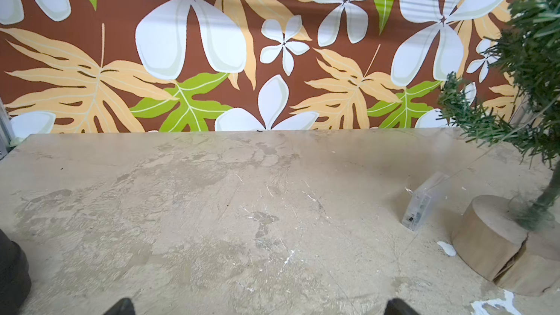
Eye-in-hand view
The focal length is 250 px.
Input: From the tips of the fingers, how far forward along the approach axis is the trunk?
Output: 14.6 cm.
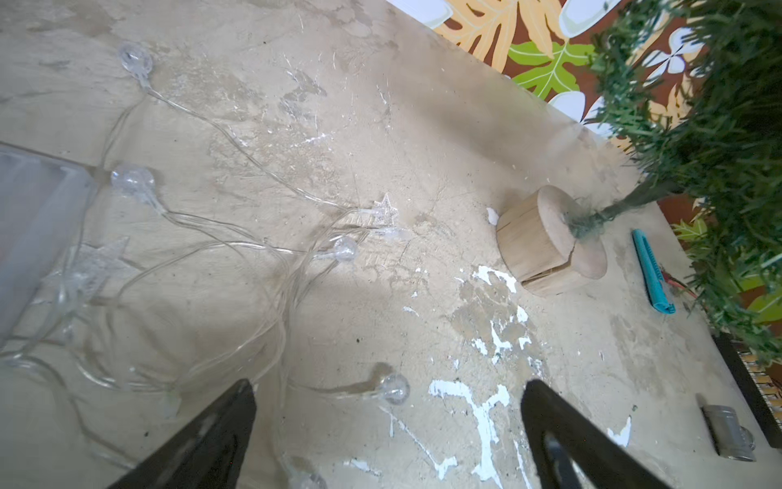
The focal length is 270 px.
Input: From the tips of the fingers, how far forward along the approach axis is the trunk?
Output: 13.7 cm.
